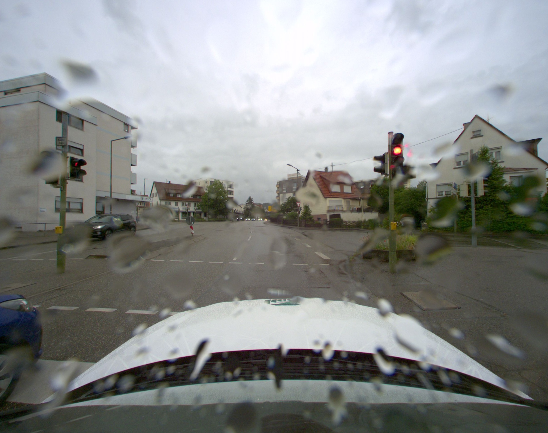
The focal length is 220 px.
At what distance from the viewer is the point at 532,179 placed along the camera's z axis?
59.2 feet

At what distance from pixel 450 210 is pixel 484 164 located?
451 cm

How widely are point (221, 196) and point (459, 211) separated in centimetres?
6349

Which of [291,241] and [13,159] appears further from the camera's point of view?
[13,159]

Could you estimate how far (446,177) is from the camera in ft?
72.5

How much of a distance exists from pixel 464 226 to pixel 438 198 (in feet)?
15.4

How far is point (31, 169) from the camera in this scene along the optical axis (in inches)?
814

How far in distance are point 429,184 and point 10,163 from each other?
137 feet

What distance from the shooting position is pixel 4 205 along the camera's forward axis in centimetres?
2143

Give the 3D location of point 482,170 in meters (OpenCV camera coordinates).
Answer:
(18.00, -3.94, 18.45)

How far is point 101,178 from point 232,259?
29001mm

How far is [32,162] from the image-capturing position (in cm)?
2072

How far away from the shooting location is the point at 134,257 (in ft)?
25.2

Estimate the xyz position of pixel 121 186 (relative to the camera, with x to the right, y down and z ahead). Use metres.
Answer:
(-20.98, -4.10, 30.59)

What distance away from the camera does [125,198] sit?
29.4m

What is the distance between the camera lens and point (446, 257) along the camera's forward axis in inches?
271

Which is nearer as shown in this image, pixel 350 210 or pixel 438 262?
pixel 438 262

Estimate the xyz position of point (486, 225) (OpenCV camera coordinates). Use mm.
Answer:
(17726, 756, 17767)

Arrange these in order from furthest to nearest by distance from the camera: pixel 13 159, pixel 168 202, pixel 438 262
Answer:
pixel 168 202 → pixel 13 159 → pixel 438 262

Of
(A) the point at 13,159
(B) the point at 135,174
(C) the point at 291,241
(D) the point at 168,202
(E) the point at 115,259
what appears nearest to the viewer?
(E) the point at 115,259

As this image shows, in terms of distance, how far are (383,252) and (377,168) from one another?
2.63 m

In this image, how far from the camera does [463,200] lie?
1938 cm

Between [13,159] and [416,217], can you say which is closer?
[13,159]
